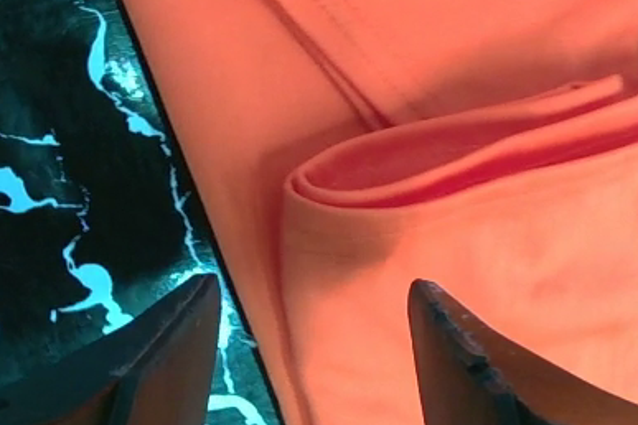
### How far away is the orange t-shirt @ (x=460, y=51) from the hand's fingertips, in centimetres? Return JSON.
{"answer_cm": 8.0}

